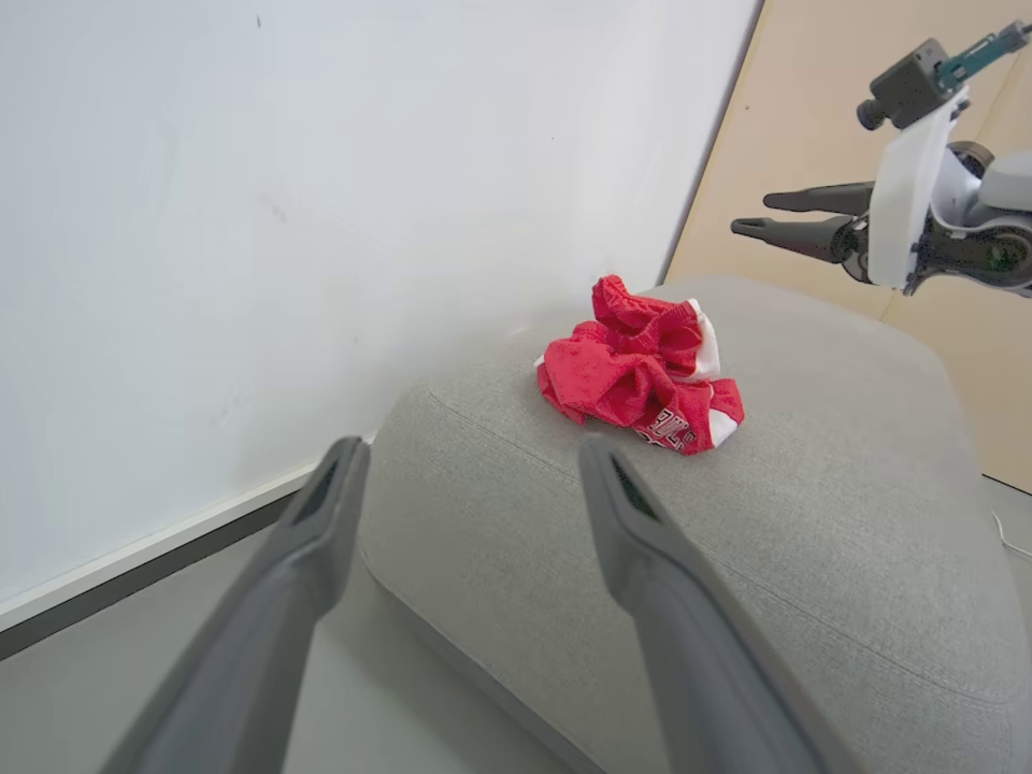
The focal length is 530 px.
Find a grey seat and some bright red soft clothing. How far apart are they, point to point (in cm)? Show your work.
Grey seat: at (830, 509), depth ~ 39.4 cm
Bright red soft clothing: at (625, 374), depth ~ 43.2 cm
Difference in the image plane ~ 18.1 cm
Depth difference = 43.2 - 39.4 = 3.8 cm
Straight-line distance = sqrt(difference in the image plane**2 + depth difference**2) = sqrt(18.1**2 + 3.8**2) = 18.5 cm
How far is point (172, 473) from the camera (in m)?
0.591
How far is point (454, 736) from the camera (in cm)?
54.2
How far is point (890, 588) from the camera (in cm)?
34.6
